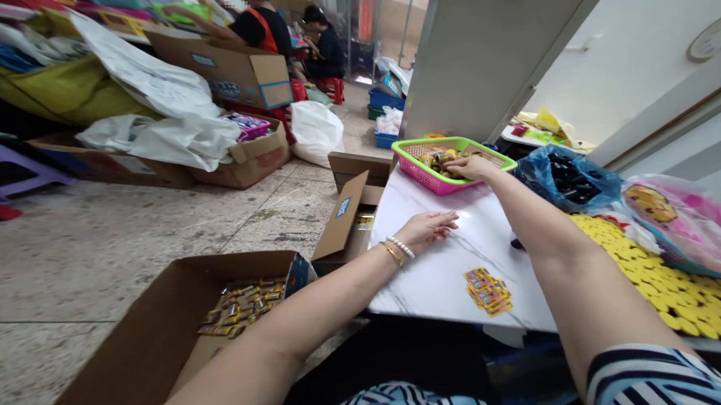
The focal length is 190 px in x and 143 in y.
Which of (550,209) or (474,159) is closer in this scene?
(550,209)

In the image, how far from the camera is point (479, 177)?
0.351 meters

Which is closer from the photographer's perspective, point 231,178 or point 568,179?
point 568,179

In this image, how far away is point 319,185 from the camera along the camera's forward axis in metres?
1.552

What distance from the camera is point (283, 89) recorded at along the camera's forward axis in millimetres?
1529

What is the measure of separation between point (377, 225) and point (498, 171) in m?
0.280

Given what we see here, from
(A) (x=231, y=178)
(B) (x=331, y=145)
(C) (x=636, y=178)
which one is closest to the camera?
(C) (x=636, y=178)

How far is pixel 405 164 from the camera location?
0.531m

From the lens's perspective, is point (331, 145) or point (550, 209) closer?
point (550, 209)

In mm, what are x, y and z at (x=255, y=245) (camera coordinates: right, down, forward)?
(-523, 302, 1226)

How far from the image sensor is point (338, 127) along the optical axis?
5.484ft

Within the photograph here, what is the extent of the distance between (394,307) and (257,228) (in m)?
1.174

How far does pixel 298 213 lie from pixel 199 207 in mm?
551

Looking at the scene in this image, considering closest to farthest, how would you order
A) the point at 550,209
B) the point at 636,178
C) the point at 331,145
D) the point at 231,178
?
1. the point at 550,209
2. the point at 636,178
3. the point at 231,178
4. the point at 331,145

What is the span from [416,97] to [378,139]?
48.08 inches

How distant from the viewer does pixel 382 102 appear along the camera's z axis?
220.7cm

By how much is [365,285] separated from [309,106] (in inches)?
73.27

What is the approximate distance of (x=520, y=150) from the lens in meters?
0.972

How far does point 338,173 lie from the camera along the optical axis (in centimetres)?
115.3

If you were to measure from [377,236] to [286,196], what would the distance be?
1192 millimetres

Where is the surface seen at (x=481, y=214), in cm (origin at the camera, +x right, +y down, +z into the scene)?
(31.7, 4.2, 45.6)

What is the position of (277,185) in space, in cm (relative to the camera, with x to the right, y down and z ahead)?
(-54.1, -15.5, 156.8)

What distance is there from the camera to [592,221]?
0.375 meters
